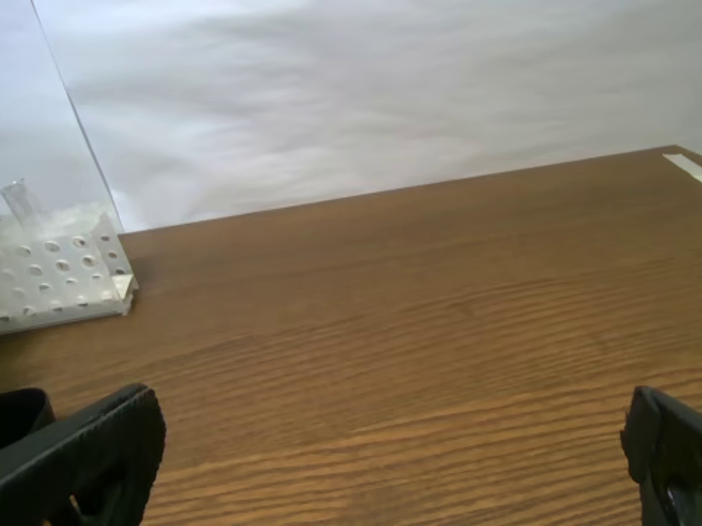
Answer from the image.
If you measured straight from the rack at (27, 278) to point (579, 135) with a ruler, what would you get? Roughly is fine. Reply in plain English.
Straight line: 67 centimetres.

point (628, 290) vs point (688, 113), which is further away
Reply in plain English.
Point (688, 113) is the more distant one.

Does the camera see point (579, 135) from a shorter distance than the rack at (27, 278)?
no

point (402, 120) vs point (496, 269), which is further away
Reply in plain English.
Point (402, 120) is more distant.

Is point (476, 287) at less than 60 centimetres from the camera?
yes

What's the depth of point (259, 108) in this frame? Roughly is fine. Reply in plain English.
Looks like 58 centimetres.

What's the straight distance from point (496, 269) over to point (476, 287)? Roughly is fine. Reply in plain English.
About 4 centimetres, straight-line.

How far is point (688, 113) away from point (259, 108)? Roughly is fine. Reply in plain English.
Looks like 60 centimetres.

